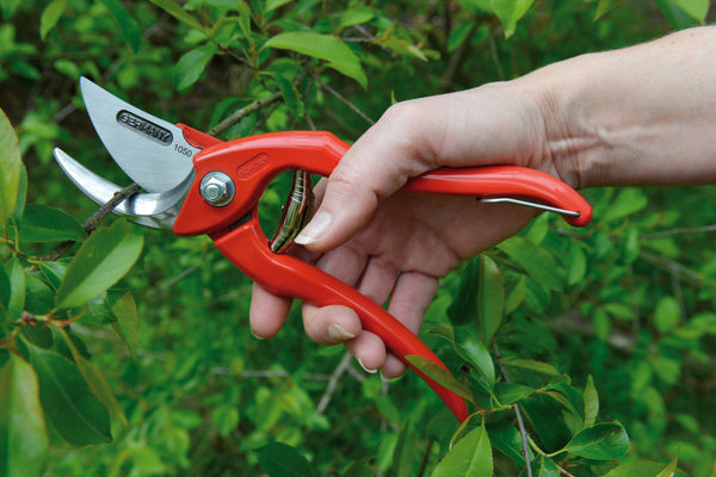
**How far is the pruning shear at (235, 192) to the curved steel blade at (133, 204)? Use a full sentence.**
Measured point to point, the pruning shear at (235, 192) and the curved steel blade at (133, 204) are 3.8 centimeters apart.

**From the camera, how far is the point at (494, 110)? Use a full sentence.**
The image puts the point at (494, 110) at a depth of 25.9 centimeters.

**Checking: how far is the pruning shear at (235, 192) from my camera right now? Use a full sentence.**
Looking through the camera, the pruning shear at (235, 192) is about 26.0 centimeters away.

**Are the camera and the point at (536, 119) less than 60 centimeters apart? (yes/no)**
Yes

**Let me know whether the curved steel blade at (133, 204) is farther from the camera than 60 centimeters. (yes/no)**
No

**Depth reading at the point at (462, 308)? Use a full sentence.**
The camera sees the point at (462, 308) at a depth of 28.2 centimeters.

